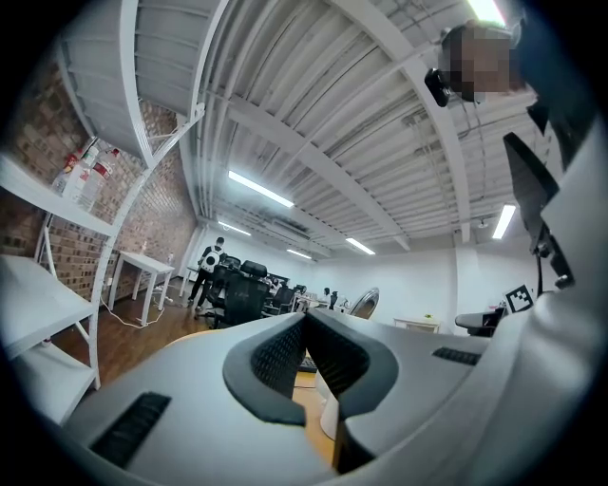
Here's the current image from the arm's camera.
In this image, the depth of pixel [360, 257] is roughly 4.74 m.
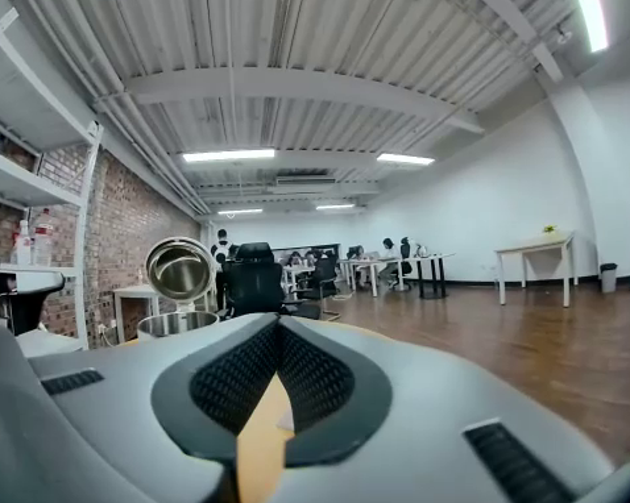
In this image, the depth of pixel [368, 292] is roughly 4.48 m.
